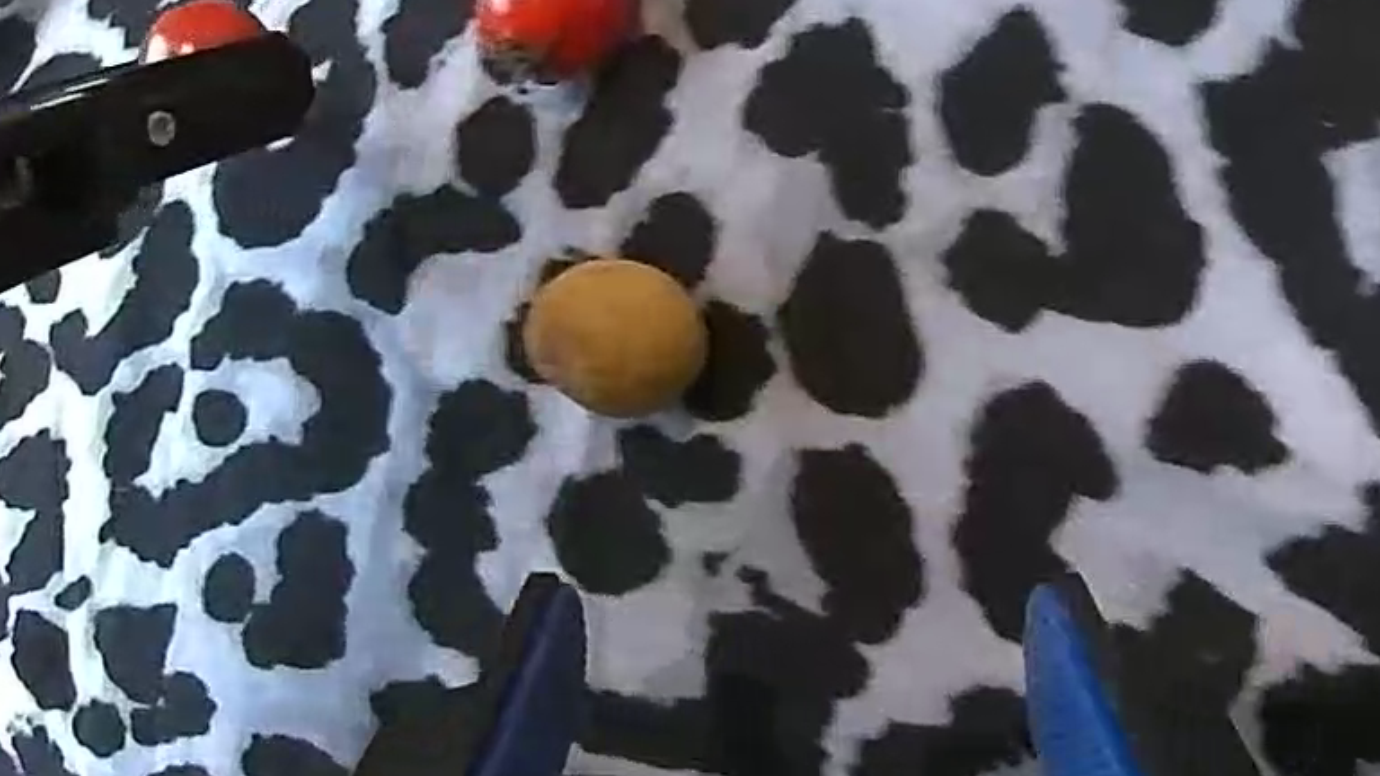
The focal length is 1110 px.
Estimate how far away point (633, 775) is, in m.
0.17
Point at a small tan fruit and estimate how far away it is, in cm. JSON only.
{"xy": [611, 327], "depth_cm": 16.4}
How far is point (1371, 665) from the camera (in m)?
0.14
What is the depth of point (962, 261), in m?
0.17
